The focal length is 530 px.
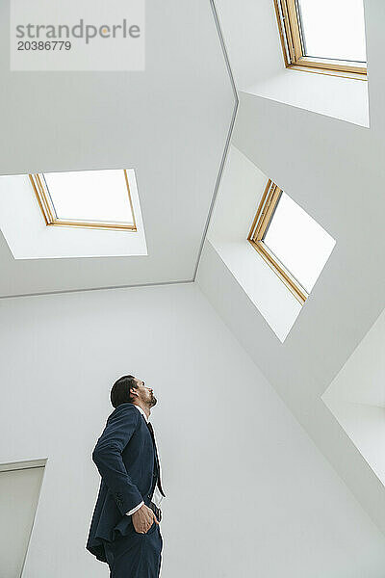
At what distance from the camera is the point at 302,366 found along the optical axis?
334 centimetres

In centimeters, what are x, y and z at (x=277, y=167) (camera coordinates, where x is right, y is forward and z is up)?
(46, 283, 66)

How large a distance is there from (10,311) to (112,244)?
1.03m

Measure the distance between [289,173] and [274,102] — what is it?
369 millimetres

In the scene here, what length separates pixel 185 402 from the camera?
12.8ft

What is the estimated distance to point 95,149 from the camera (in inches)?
126

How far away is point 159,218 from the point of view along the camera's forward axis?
374cm

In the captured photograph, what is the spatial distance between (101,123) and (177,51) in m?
0.63

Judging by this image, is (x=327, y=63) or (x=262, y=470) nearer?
(x=327, y=63)

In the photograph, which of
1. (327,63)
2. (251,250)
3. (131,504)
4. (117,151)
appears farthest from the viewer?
(251,250)

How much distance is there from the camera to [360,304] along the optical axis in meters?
2.52

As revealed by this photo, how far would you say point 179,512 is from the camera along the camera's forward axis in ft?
11.3

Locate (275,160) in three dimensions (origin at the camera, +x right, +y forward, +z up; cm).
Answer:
(45, 281, 69)

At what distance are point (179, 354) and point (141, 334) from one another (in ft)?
1.19

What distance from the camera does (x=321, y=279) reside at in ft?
9.07

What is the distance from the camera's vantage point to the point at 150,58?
2.70 metres

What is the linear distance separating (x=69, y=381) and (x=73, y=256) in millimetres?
959

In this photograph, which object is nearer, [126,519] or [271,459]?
[126,519]

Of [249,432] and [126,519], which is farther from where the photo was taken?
[249,432]

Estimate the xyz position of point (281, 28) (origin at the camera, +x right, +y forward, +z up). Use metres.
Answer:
(0.46, 2.71, 1.34)

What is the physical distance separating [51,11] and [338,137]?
4.97ft

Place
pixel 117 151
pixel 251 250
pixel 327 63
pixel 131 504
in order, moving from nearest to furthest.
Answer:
pixel 131 504 < pixel 327 63 < pixel 117 151 < pixel 251 250

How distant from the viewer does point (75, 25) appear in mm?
2590
